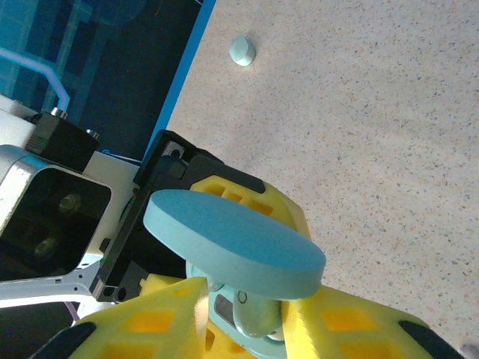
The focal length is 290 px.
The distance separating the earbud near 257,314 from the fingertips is 0.8 cm.
